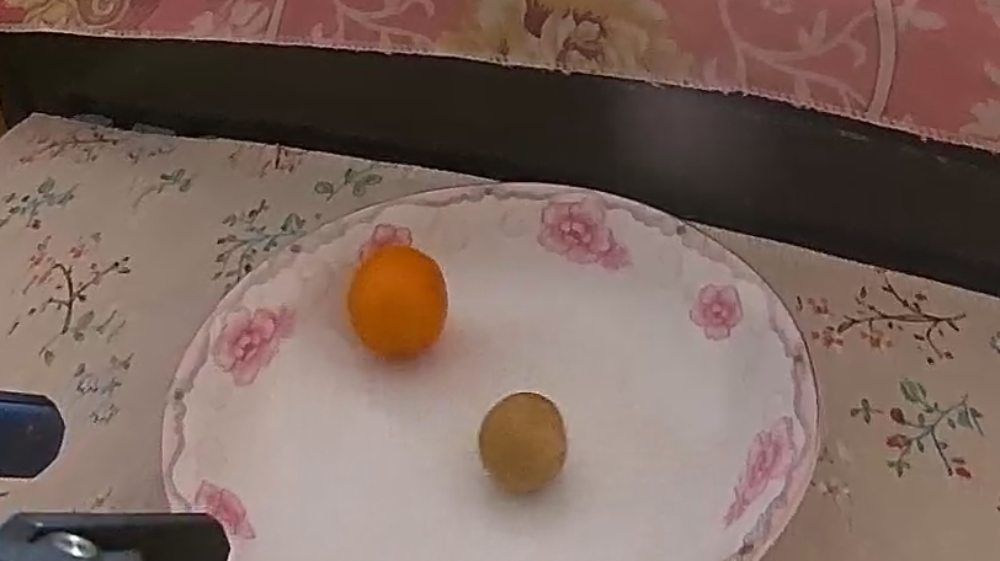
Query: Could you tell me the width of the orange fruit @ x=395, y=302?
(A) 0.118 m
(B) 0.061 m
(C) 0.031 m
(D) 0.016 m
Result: C
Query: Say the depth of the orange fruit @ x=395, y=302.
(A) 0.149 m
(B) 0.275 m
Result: B
